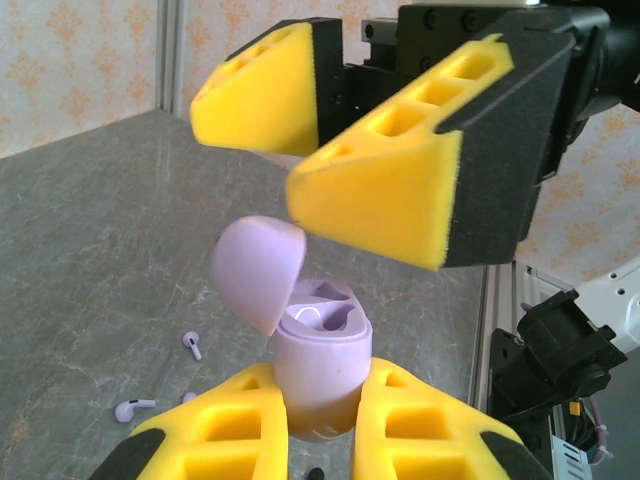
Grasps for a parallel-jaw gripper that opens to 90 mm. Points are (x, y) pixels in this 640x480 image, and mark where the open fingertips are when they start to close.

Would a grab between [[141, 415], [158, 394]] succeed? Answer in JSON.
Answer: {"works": false, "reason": "slips"}

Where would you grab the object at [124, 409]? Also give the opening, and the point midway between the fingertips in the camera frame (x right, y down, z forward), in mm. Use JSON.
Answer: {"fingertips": [[124, 398], [133, 430]], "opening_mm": 31, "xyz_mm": [-163, 151, 340]}

